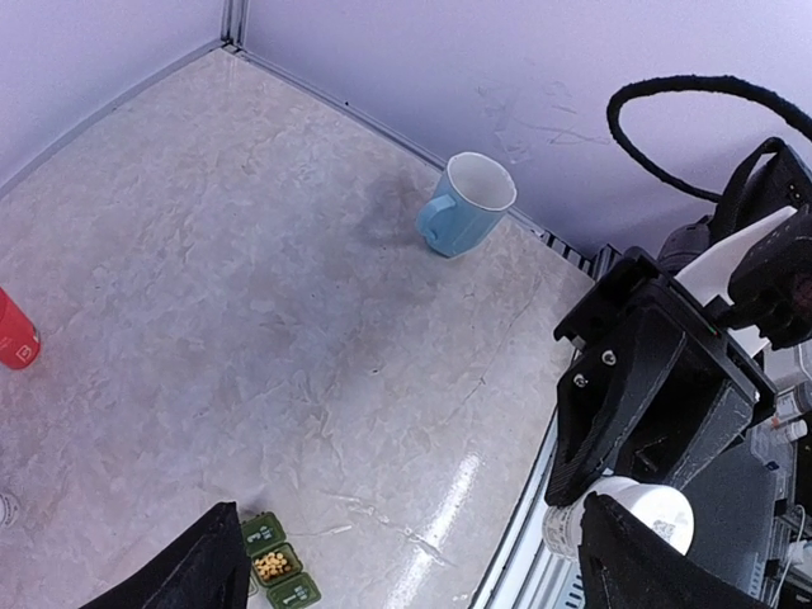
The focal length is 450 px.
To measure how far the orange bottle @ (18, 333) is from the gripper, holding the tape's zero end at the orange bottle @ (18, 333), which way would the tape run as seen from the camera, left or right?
Right.
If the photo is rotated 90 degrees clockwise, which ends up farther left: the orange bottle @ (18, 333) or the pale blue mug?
The orange bottle.
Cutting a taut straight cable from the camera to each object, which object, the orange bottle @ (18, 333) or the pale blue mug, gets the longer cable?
The pale blue mug.
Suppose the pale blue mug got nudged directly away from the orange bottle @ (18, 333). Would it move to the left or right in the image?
Right.
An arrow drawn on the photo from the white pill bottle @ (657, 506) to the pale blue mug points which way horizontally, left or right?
Left.
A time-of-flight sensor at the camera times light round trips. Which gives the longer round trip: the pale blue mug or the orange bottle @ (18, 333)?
The pale blue mug.
